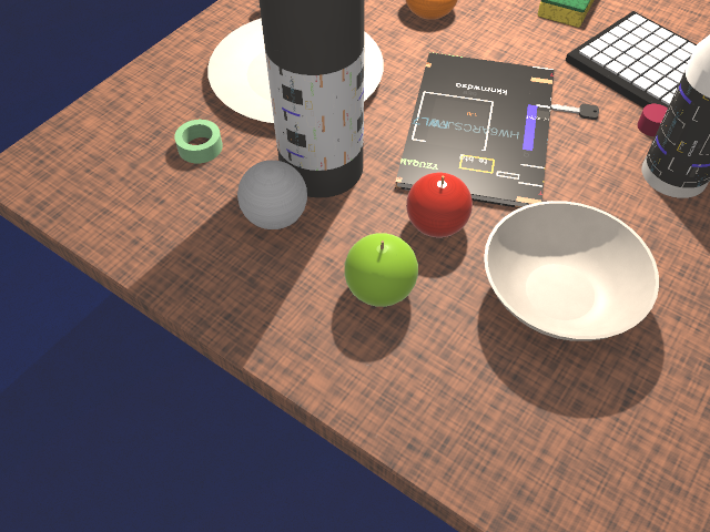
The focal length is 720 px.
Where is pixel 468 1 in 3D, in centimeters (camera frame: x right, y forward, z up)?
(14.8, 93.6, 34.5)

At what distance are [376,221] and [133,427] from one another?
1.045 metres

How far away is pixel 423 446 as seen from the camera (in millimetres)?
574

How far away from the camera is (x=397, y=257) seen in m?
0.614

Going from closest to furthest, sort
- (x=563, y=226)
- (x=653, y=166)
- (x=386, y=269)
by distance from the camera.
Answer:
1. (x=386, y=269)
2. (x=563, y=226)
3. (x=653, y=166)

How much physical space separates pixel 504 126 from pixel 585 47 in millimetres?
175

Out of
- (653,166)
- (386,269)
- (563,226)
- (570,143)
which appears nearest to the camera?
(386,269)

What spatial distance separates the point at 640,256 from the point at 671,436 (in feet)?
0.520

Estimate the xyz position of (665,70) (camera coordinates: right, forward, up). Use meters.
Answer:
(0.357, 0.826, 0.225)

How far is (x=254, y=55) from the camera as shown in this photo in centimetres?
86.3

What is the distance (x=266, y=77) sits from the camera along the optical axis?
841 millimetres

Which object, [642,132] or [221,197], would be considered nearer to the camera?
[221,197]

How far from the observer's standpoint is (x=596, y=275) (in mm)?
668

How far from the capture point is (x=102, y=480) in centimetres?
147.6

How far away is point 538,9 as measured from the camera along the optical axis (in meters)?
0.909

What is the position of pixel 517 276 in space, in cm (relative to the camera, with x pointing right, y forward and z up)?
(15.1, 66.7, -1.0)

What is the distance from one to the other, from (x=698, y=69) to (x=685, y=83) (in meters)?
0.024

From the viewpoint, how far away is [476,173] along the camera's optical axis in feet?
2.426

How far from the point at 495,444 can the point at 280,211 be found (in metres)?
0.281

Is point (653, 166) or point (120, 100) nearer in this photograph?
point (653, 166)

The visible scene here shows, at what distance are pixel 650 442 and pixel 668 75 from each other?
45.1 centimetres

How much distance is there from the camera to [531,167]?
0.744m
